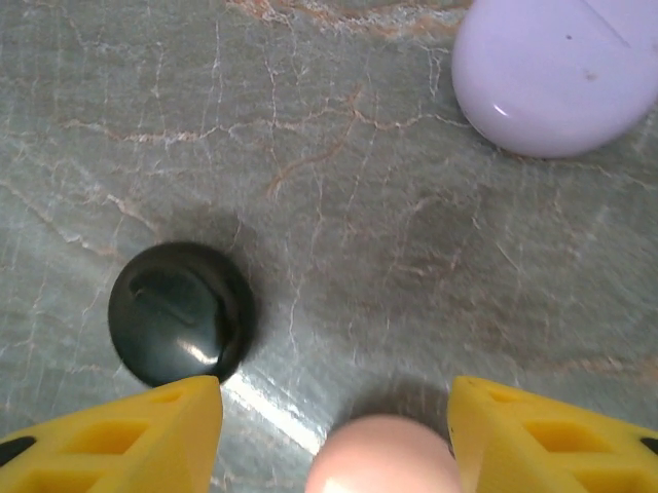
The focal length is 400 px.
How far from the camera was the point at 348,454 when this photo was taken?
0.362ft

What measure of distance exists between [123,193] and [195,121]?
39 millimetres

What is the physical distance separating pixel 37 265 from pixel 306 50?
13.3 centimetres

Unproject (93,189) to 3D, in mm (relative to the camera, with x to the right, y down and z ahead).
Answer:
(-90, -20, 149)

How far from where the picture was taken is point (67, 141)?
15.1 cm

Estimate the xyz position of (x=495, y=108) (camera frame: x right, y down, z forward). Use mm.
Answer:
(40, -33, 99)

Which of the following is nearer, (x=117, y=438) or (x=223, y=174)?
(x=117, y=438)

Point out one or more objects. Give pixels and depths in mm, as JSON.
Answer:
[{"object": "pink case", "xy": [382, 459], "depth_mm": 108}]

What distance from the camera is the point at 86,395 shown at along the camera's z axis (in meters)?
0.154

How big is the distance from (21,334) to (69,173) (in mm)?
69

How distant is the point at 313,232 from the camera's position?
0.422ft

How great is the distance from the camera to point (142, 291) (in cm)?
12.4

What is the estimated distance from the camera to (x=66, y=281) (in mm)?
154

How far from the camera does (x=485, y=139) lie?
0.377 ft

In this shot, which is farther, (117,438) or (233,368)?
(233,368)

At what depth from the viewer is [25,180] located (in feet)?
0.515

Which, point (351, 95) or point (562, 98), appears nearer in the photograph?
point (562, 98)
